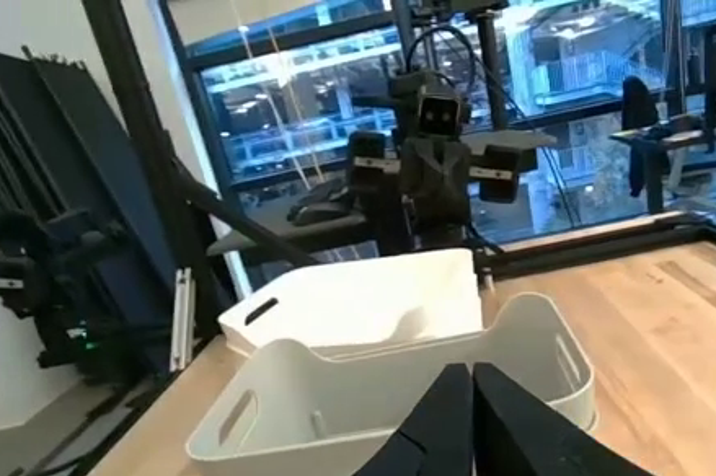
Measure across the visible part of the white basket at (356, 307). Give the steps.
Physical size ≈ 21.6 cm
Opposite edges: (221, 322), (476, 292)
Apparent size = √((476 - 221)² + (322 - 292)²) = 257 px
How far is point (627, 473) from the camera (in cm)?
6.2
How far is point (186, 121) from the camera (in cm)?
356.3
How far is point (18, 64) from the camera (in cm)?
262.0
